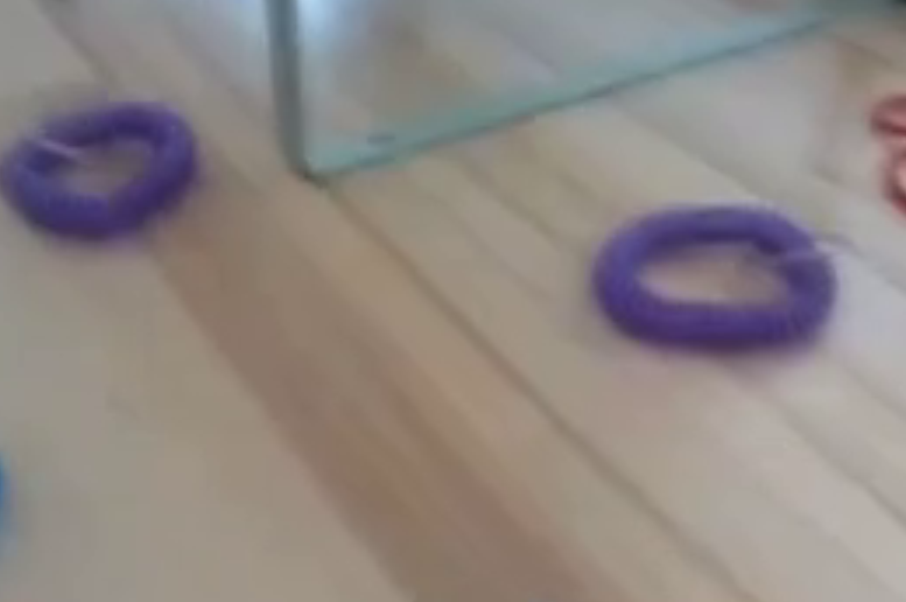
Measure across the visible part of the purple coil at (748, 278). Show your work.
Actual span: about 5.3 cm
Opposite edges: (592, 278), (834, 278)
Apparent span = 834 - 592 = 242 px
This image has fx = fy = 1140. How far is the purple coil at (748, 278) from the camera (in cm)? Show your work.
Distance = focal length * actual span / apparent span = 1140 * 5.3 / 242 = 25.0 cm
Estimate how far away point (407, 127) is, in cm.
31.2
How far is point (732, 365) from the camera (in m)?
0.240
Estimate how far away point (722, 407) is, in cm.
23.0
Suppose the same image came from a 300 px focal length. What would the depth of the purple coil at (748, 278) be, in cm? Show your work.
Distance = focal length * actual span / apparent span = 300 * 5.3 / 242 = 6.6 cm
